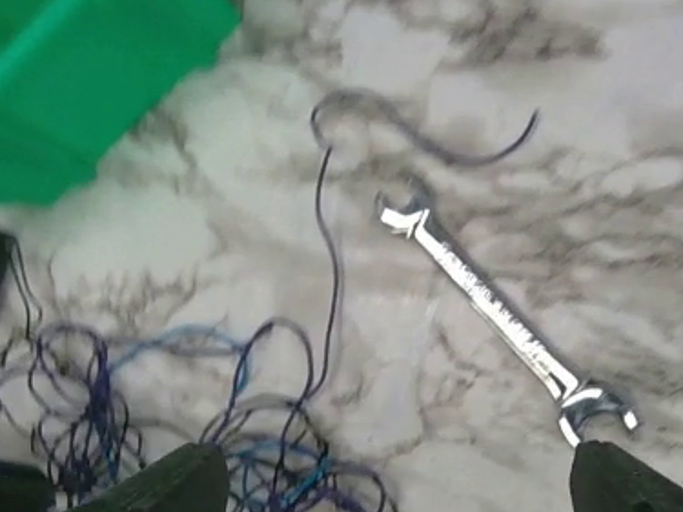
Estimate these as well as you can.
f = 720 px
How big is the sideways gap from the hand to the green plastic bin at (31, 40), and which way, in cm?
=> left: 15.5 cm
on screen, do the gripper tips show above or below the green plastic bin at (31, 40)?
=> below
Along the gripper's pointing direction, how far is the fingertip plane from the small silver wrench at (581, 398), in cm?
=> 9.0 cm
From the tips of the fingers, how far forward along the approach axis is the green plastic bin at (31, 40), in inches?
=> 8.2 in
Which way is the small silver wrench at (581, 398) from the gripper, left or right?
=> right
